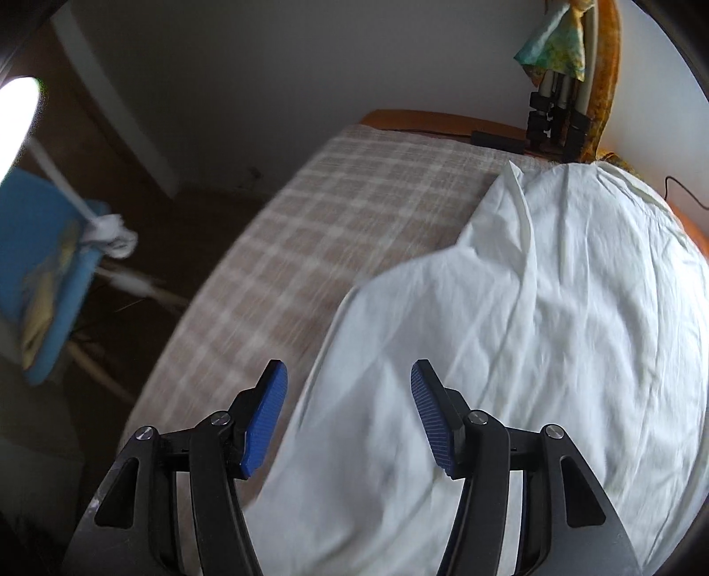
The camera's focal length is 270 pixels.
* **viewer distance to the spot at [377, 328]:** 17 cm
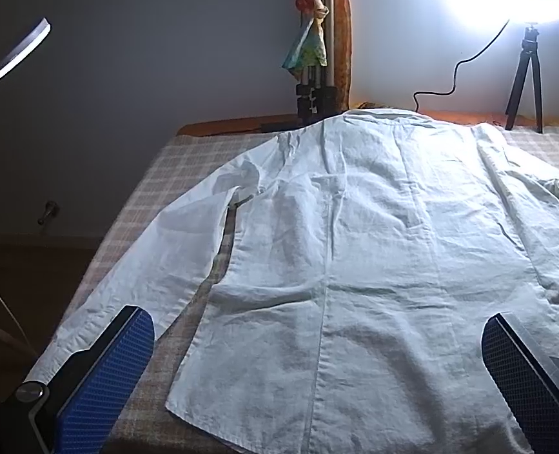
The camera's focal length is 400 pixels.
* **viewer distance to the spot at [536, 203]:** 44 cm
